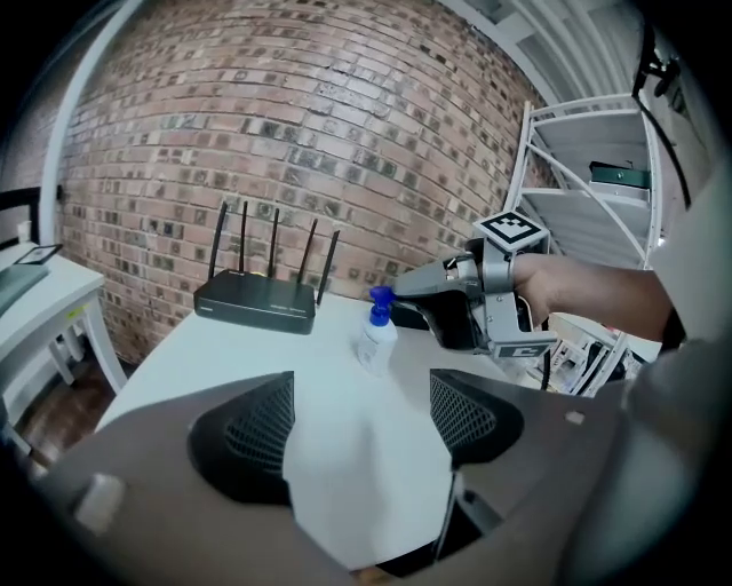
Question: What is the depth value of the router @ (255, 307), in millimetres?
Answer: About 290 millimetres from the camera.

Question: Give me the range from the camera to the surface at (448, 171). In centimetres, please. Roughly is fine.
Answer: It's about 52 centimetres away.

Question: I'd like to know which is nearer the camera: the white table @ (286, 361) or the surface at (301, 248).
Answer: The white table @ (286, 361).

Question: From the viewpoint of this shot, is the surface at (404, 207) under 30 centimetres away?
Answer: no

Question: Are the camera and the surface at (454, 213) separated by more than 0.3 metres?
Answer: yes

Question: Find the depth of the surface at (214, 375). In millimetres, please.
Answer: It's 179 millimetres away.

